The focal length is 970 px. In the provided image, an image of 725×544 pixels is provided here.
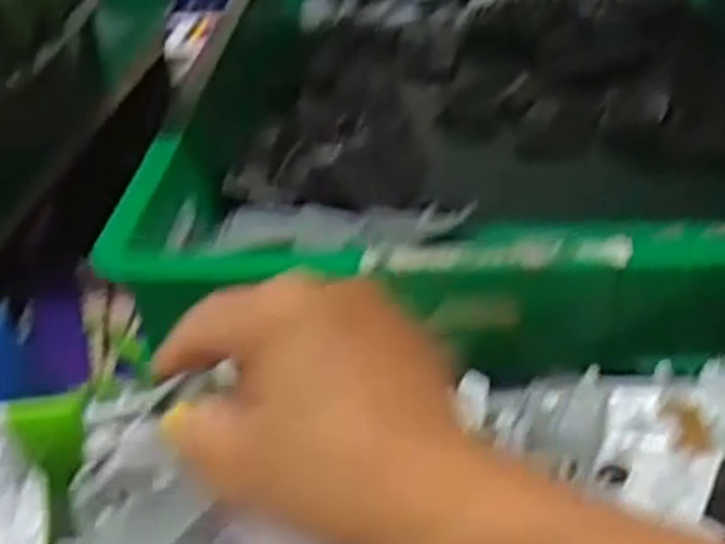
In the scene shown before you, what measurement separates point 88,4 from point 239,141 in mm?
213

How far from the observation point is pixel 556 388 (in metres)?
0.463

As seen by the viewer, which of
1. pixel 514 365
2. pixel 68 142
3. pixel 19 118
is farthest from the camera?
pixel 68 142

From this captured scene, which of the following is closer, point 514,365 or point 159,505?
point 159,505

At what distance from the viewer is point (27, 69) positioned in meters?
0.704

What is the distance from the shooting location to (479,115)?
0.681 meters

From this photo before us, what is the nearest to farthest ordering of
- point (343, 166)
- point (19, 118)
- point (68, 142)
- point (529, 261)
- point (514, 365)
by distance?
1. point (529, 261)
2. point (514, 365)
3. point (343, 166)
4. point (19, 118)
5. point (68, 142)

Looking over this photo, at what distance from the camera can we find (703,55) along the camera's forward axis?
2.110 ft

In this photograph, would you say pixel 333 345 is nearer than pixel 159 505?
Yes

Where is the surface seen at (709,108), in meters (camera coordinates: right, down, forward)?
(0.225, -0.106, 0.610)

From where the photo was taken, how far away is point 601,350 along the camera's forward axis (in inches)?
17.99

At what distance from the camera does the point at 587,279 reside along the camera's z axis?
421 millimetres

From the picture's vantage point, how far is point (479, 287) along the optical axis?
43.3 centimetres

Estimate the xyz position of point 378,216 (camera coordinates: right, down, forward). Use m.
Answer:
(0.010, -0.032, 0.567)

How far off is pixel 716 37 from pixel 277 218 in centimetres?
32.9

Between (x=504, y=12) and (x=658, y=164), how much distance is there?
0.217 meters

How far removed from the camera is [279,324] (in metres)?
0.279

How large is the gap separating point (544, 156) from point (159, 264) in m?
0.282

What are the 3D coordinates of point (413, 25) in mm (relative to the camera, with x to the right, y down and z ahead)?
(41, -196, 774)

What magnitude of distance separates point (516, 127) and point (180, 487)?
407 millimetres

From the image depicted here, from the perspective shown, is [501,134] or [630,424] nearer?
[630,424]

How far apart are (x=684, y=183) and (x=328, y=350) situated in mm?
396

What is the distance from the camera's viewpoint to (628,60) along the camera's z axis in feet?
2.206
